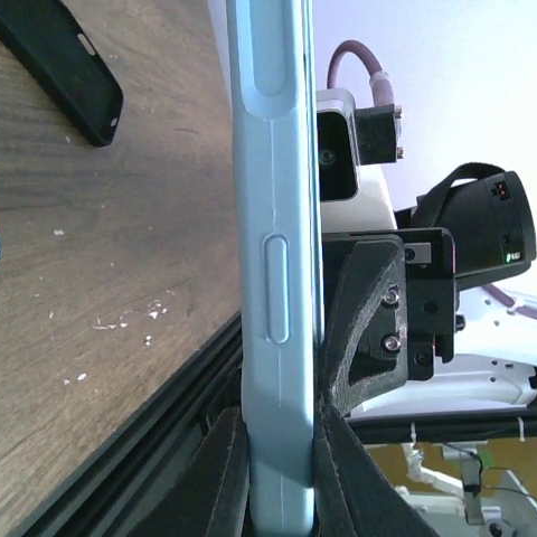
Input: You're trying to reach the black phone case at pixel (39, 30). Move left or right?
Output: Left
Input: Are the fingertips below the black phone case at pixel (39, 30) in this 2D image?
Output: Yes
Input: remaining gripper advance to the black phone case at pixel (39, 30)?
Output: 11.4 inches
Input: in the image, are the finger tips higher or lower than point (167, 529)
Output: Higher
